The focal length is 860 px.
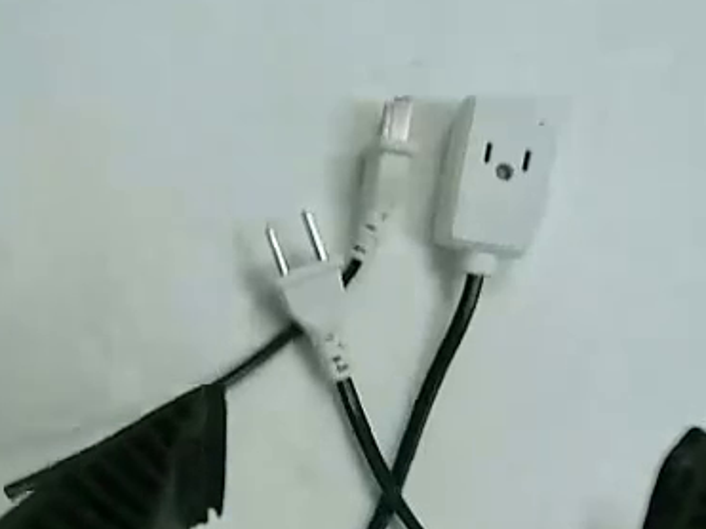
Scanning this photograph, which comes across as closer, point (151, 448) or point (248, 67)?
point (151, 448)

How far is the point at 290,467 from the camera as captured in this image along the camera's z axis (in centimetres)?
26.0

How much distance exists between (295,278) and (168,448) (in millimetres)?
149

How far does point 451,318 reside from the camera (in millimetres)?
271

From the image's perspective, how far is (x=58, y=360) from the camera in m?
0.25

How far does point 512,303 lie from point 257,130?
9.5 centimetres

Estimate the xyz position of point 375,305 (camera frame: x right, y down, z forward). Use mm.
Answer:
(7, 13, 268)

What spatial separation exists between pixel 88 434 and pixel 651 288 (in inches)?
7.04

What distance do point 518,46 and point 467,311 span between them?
8.7cm

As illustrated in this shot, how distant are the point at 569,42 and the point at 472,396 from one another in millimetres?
116

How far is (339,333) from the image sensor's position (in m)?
0.26

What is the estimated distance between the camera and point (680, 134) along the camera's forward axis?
0.29 meters

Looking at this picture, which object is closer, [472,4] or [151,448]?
[151,448]

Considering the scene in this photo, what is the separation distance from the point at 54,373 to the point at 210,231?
0.211 ft

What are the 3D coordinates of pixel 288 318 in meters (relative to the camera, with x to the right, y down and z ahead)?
(-0.020, 0.017, 0.265)

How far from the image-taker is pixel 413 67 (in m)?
0.28

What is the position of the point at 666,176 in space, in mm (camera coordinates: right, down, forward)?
(97, -27, 285)

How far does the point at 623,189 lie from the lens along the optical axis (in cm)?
28.3

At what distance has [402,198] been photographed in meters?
0.27

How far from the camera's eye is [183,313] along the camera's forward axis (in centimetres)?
26.0

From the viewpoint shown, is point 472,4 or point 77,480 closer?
point 77,480
